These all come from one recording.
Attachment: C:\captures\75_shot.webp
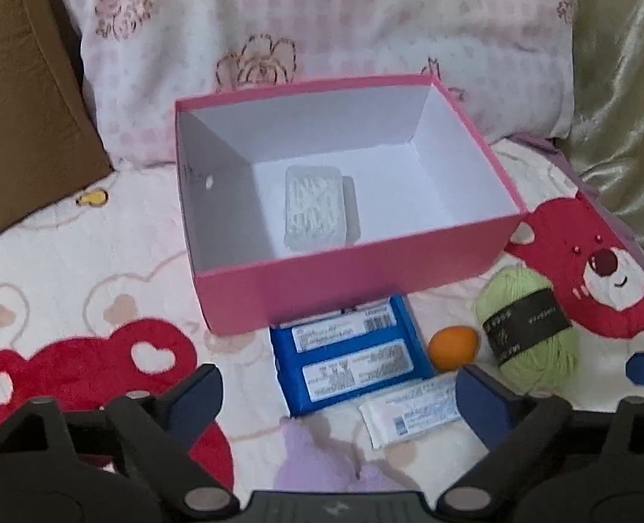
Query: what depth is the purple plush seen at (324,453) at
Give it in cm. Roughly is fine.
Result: 30
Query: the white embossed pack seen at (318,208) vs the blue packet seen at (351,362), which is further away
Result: white embossed pack
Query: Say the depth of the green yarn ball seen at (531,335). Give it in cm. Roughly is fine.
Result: 34
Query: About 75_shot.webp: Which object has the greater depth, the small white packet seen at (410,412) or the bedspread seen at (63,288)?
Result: bedspread
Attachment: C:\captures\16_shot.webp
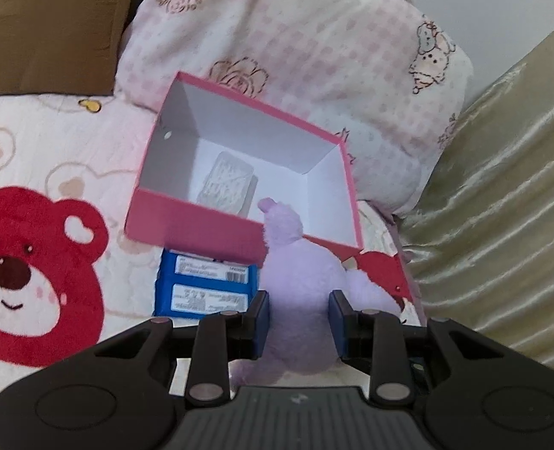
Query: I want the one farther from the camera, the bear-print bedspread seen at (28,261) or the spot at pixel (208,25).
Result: spot at pixel (208,25)
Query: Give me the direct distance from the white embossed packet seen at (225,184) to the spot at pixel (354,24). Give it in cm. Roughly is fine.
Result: 31
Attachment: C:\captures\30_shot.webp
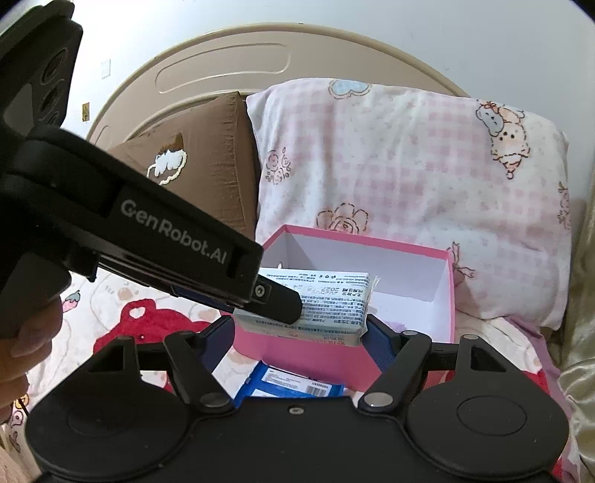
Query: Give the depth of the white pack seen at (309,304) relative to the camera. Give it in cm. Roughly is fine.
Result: 13
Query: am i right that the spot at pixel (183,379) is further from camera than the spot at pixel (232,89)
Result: nope
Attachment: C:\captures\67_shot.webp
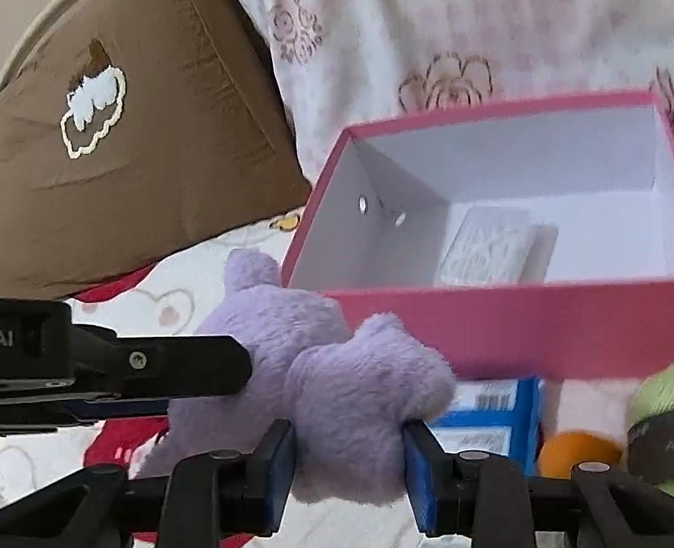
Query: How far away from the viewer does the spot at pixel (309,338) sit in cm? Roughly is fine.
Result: 15
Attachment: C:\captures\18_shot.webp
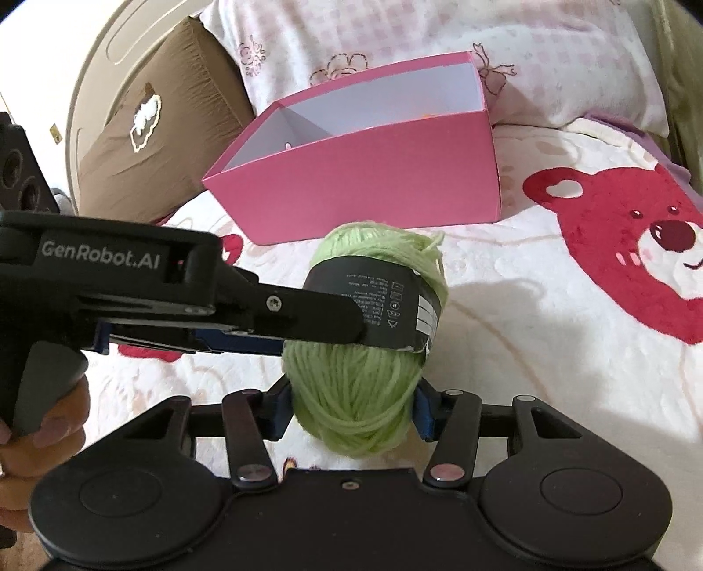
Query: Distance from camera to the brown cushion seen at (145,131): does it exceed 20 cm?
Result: yep
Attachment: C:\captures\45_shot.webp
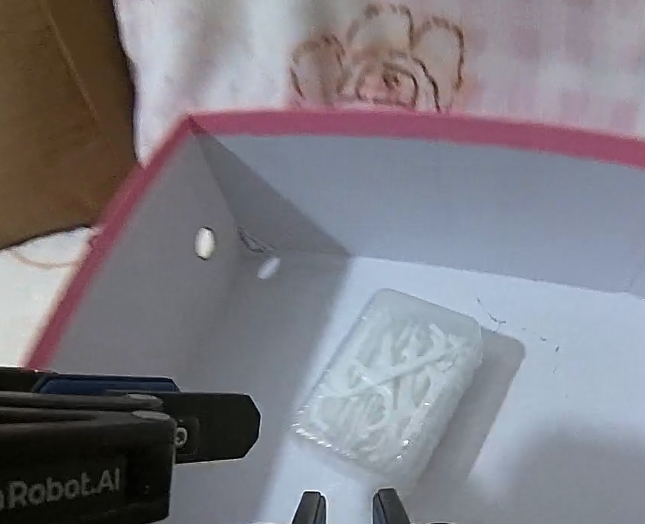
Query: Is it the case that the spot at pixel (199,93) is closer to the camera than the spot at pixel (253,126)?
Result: nope
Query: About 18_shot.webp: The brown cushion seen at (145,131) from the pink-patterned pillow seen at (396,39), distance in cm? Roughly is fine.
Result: 51
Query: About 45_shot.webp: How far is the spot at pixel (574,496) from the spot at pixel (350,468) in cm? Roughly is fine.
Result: 11
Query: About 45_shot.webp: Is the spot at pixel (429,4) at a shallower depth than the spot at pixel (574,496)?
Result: nope
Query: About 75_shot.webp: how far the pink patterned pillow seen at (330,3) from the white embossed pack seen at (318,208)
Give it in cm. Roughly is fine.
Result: 22
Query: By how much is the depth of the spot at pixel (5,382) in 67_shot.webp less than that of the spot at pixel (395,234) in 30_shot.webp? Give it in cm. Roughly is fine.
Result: 35
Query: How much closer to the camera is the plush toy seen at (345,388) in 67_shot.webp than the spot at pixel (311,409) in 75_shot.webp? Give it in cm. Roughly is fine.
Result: 22
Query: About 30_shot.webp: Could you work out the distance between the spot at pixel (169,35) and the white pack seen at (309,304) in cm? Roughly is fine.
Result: 91
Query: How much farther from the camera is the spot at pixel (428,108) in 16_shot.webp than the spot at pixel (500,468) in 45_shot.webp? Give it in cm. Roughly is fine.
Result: 28
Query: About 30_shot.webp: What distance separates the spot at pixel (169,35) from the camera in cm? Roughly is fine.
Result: 57
